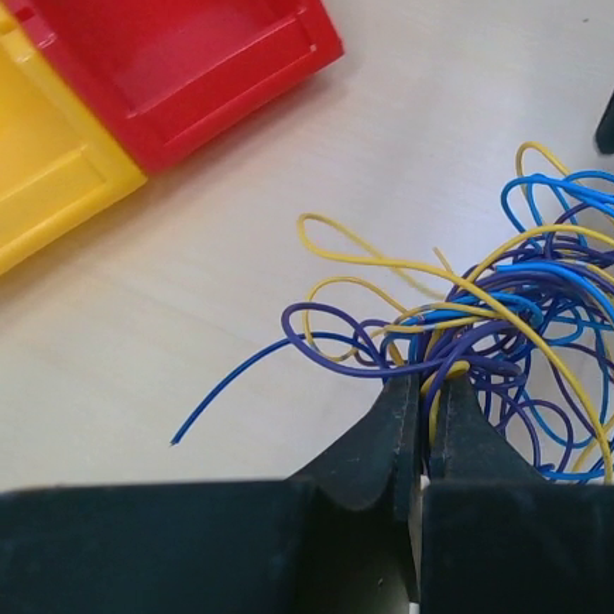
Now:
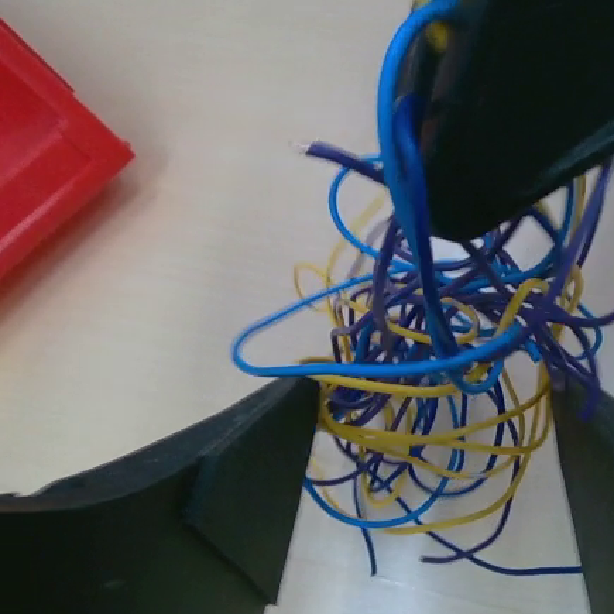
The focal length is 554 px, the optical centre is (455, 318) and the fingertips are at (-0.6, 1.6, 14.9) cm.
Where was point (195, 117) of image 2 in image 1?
[390, 31]
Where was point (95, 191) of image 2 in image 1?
[307, 76]
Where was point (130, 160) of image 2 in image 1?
[341, 55]
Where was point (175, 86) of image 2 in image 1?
out of view
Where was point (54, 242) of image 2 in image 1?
[258, 114]
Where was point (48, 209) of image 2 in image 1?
[270, 82]
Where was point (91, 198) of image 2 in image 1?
[299, 82]
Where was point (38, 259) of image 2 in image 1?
[240, 126]
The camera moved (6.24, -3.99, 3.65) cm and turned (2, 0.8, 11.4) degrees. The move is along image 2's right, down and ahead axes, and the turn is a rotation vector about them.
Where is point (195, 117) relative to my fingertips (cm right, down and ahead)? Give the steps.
In image 1: (390, 31)
Lens distortion: small
Corrected for the turn = (390, 31) rotated by (-2, -0.8, -11.4) degrees = (331, 73)
Disparity in x = 331 - 195 = 136 px
Pixels from centre = 331 - 455 = -124 px
Depth = (focal length · move right - pixels from centre · move ahead) / disparity = (554 · 6.24 - (-124) · 3.65) / 136 = (3456.96 - (-452.6)) / 136 = 3909.56 / 136 = 28.7 cm
Right of the camera ≈ -13.7 cm
Down from the camera ≈ -10.5 cm
From the fingertips = (right, down, depth) - fingertips = (-13.7, -10.5, 28.7) - (-0.6, 1.6, 14.9) = (-13.1, -12.1, 13.8) cm
Between the fingers? no
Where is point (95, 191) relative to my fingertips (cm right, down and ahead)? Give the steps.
In image 1: (307, 76)
Lens distortion: small
Corrected for the turn = (307, 76) rotated by (-2, -0.8, -11.4) degrees = (258, 132)
Disparity in x = 258 - 95 = 163 px
Pixels from centre = 258 - 455 = -197 px
Depth = (focal length · move right - pixels from centre · move ahead) / disparity = (554 · 6.24 - (-197) · 3.65) / 163 = (3456.96 - (-719.05)) / 163 = 4176.01 / 163 = 25.6 cm
Right of the camera ≈ -16.9 cm
Down from the camera ≈ -6.0 cm
From the fingertips = (right, down, depth) - fingertips = (-16.9, -6.0, 25.6) - (-0.6, 1.6, 14.9) = (-16.3, -7.6, 10.7) cm
Between the fingers? no
